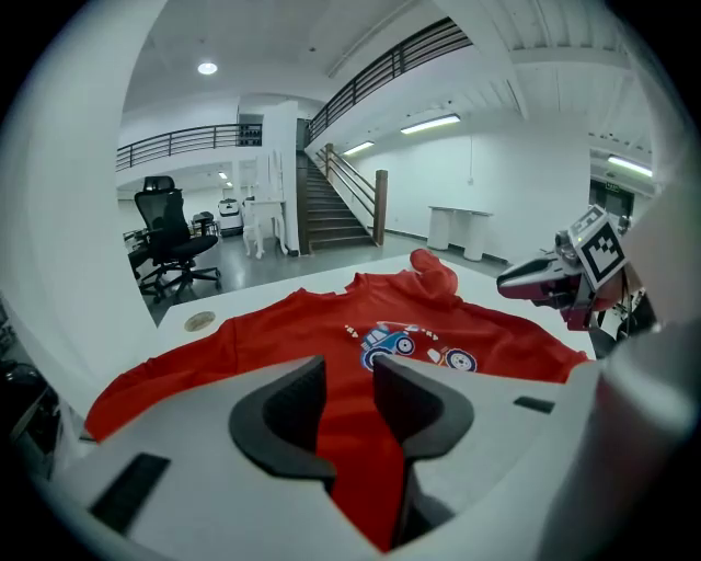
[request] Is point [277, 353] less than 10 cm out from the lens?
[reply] No.
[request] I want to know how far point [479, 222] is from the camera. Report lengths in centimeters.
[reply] 201.7 cm.
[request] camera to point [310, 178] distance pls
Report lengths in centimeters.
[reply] 371.5 cm.
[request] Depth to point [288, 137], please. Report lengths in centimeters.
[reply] 163.1 cm.
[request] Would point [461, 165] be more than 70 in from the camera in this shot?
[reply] Yes.
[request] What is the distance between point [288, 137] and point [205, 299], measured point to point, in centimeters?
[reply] 227.9 cm.
